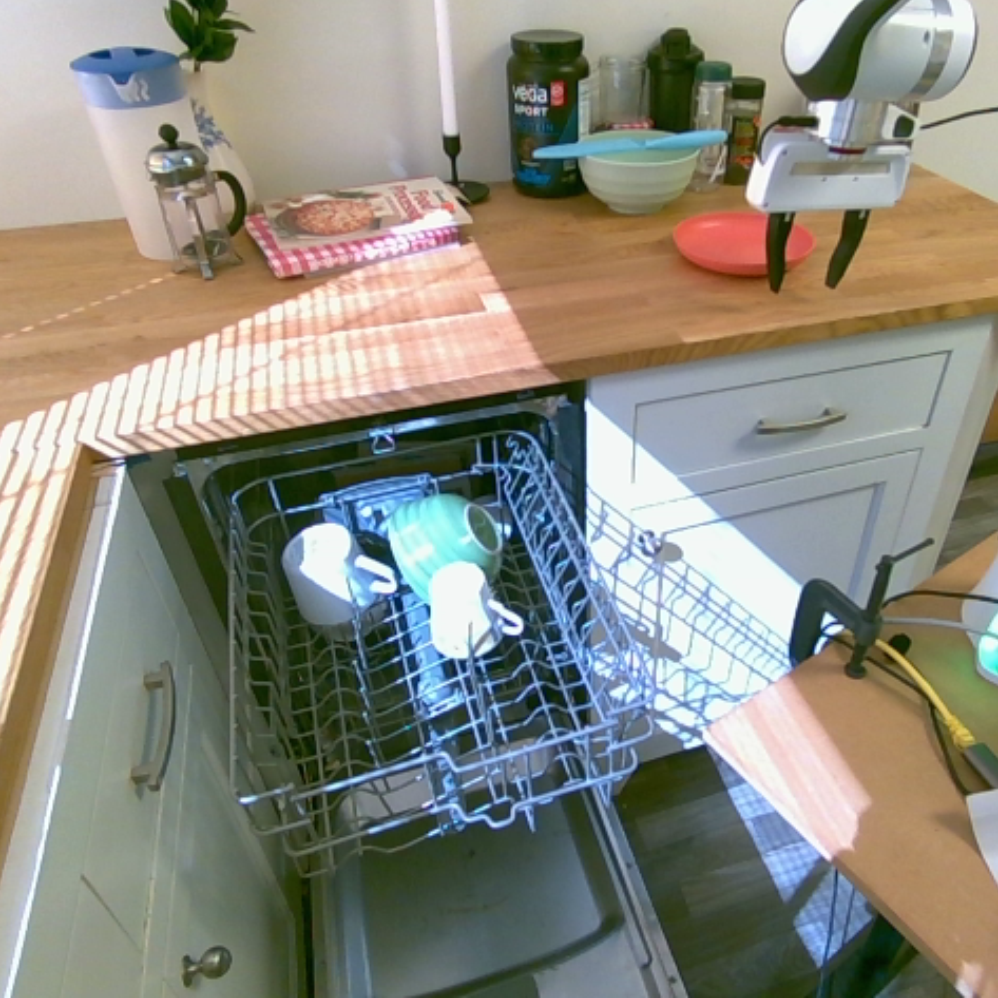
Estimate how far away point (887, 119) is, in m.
0.860
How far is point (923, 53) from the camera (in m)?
0.729
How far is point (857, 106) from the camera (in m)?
0.838
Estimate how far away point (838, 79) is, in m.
0.724
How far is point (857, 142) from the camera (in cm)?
85.9
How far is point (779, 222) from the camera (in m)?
0.913
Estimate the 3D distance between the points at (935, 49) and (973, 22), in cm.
4.4
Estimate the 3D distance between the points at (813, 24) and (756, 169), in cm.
17.8
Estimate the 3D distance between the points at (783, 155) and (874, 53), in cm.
15.5
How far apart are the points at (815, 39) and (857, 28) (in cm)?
4.0
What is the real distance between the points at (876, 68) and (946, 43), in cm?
6.8
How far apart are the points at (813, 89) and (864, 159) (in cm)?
19.0
